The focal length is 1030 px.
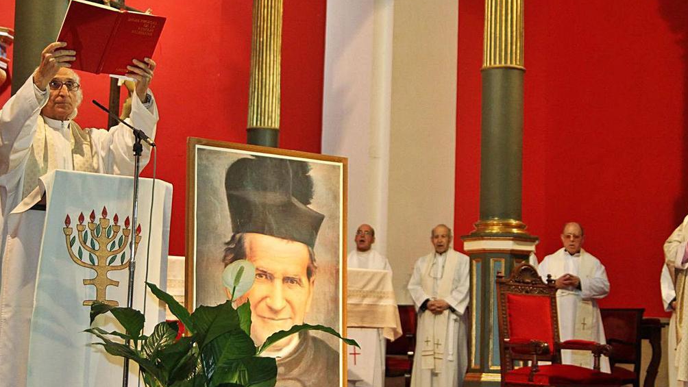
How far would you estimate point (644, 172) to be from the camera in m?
9.33

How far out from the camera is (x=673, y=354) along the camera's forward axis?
7.67 m

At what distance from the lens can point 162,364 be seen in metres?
2.47

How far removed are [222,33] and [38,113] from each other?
20.3ft

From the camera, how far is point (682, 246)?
6.94 metres

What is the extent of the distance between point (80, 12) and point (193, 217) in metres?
0.97

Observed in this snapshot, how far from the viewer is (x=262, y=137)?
868 centimetres

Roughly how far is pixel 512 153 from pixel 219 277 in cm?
349

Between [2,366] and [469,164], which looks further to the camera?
[469,164]

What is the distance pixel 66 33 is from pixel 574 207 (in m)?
6.87

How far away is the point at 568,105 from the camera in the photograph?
973cm

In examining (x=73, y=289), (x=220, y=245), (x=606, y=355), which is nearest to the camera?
(x=73, y=289)

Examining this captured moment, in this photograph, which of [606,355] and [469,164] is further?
[469,164]

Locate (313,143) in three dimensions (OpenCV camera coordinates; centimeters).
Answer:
(-31, -50, 1033)

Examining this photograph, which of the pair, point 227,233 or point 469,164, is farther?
point 469,164

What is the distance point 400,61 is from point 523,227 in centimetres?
378

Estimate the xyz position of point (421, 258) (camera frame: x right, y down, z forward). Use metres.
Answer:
(0.70, 0.59, 9.25)

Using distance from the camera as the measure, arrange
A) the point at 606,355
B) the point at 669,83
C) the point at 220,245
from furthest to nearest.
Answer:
the point at 669,83
the point at 606,355
the point at 220,245

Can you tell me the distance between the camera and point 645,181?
9318 mm

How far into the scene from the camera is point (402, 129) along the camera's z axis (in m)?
10.3

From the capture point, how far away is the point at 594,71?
9.63 meters

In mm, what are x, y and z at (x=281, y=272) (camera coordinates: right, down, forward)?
(-257, 330, 4263)

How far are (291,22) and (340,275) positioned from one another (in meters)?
6.13
